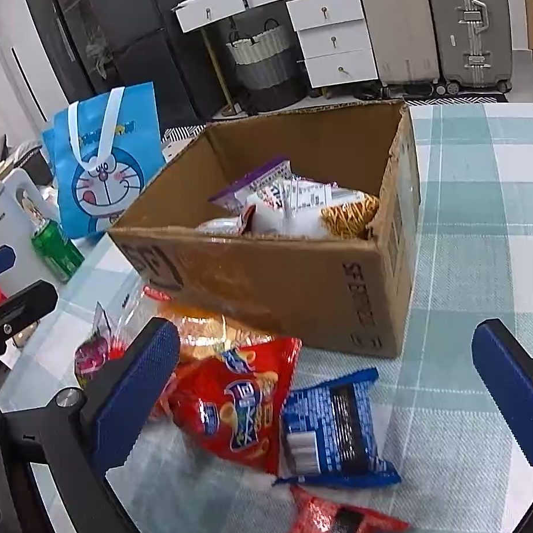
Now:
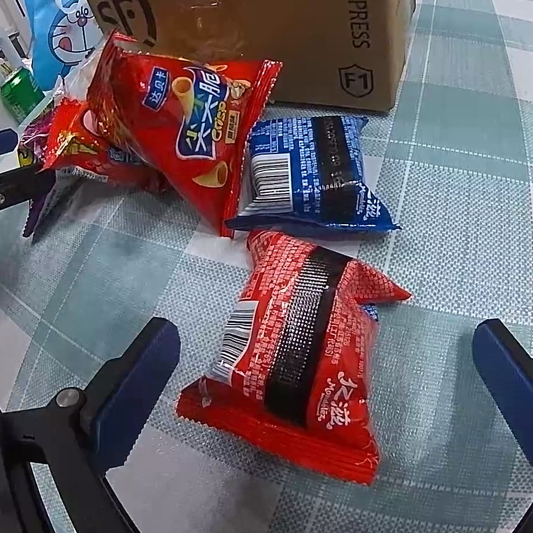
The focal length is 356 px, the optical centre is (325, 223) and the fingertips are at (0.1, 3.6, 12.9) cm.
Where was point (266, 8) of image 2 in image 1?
[281, 293]
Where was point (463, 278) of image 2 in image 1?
[450, 504]
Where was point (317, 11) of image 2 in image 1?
[326, 301]
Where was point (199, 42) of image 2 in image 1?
[223, 298]
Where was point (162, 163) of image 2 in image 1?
[218, 452]
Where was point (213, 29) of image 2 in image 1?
[236, 294]
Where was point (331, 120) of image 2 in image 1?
[345, 393]
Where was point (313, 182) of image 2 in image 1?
[334, 458]
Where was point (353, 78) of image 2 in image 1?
[363, 340]
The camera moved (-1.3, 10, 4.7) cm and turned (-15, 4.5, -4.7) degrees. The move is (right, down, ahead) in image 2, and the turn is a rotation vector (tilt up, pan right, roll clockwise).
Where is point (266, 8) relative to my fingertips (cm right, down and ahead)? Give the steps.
Match in image 1: (281, 293)
Lens distortion: too large to triangulate
Estimated depth ≈ 16.7 cm
Right of the camera ≈ -3.3 cm
Down from the camera ≈ -11.8 cm
From the fingertips = (right, down, depth) − fingertips = (-3.3, -11.8, 16.7) − (0.1, 3.6, 12.9) = (-3.4, -15.4, 3.8) cm
If I closed now, would that point be between the fingertips? no
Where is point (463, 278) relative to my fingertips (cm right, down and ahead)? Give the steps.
Match in image 1: (450, 504)
Lens distortion: too large to triangulate
Estimated depth ≈ 14.4 cm
Right of the camera ≈ 5.9 cm
Down from the camera ≈ 2.4 cm
From the fingertips = (right, down, depth) − fingertips = (5.9, 2.4, 14.4) − (0.1, 3.6, 12.9) = (5.8, -1.2, 1.5) cm
If I closed now, would that point be between the fingertips? no
